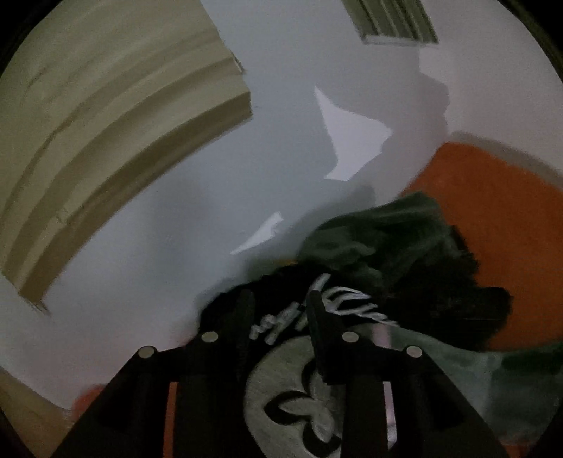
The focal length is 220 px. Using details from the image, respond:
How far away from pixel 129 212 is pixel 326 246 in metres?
0.36

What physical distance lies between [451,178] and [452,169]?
6.1 cm

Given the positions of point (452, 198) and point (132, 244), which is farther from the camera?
point (452, 198)

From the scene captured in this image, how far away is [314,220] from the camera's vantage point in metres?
0.50

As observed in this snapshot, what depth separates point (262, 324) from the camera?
1.107 ft

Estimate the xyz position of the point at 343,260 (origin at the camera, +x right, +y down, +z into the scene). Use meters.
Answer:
(0.106, 0.042, 0.358)

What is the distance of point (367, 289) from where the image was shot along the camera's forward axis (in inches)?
12.23

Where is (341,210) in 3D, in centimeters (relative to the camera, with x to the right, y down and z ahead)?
(15.1, -6.5, 52.5)

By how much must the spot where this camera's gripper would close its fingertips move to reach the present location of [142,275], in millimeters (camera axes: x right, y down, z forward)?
(-274, 42, 233)

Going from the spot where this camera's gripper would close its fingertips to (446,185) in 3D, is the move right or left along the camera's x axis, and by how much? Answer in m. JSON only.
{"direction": "right", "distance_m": 0.536}

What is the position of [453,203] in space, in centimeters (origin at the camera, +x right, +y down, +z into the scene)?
(50.5, -9.7, 48.1)

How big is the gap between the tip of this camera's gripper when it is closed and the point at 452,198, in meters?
0.65

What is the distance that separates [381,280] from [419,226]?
11.0 centimetres

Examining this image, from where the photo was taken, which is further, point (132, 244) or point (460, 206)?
point (460, 206)

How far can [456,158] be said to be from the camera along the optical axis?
1.915 feet

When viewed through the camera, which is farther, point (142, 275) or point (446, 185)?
point (446, 185)

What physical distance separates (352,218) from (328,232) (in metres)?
0.05

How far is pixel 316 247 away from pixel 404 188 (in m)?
0.45

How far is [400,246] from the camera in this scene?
0.32m

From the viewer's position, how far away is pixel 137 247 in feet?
1.12

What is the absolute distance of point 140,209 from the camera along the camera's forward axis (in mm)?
320

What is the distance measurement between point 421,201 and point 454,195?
13.07 inches

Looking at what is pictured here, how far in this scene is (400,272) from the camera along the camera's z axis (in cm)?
30.1

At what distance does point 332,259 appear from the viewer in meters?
0.36
